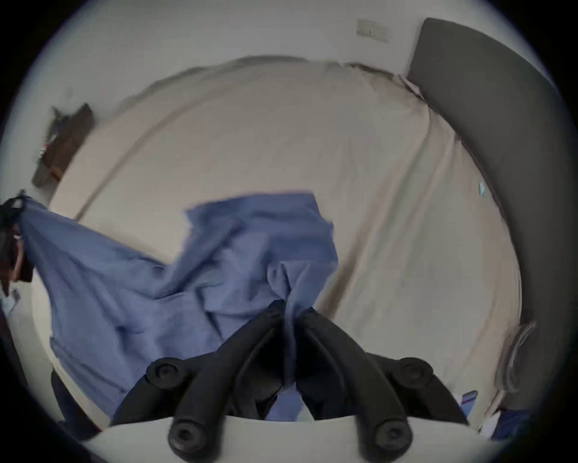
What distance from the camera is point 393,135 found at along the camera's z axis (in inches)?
11.55

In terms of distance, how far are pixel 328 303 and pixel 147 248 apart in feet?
0.87

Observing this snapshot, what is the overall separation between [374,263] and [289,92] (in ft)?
1.53

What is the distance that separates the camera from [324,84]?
0.41 metres

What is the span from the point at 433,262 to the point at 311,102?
1.373ft

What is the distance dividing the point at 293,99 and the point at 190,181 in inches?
12.54

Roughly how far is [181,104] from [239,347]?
660 mm

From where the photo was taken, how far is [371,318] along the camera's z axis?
167 mm

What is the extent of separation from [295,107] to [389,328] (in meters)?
0.45

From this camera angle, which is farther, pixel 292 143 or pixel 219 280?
pixel 292 143

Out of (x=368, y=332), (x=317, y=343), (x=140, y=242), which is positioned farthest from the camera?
(x=140, y=242)

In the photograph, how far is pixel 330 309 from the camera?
0.17 metres

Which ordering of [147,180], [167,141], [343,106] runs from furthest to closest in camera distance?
1. [343,106]
2. [167,141]
3. [147,180]

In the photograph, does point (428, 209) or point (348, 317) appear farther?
point (428, 209)

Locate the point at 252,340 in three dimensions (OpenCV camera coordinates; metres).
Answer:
(-0.017, 0.049, 0.067)

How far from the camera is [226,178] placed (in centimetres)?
24.3

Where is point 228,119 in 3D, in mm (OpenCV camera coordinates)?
(-136, -251, 314)

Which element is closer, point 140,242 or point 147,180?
point 140,242

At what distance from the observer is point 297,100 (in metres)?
0.35

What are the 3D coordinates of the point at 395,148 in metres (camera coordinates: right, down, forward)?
(0.214, -0.168, 0.275)

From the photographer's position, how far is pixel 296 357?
0.08 m

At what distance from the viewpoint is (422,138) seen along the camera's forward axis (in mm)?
300

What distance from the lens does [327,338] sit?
6.7 cm
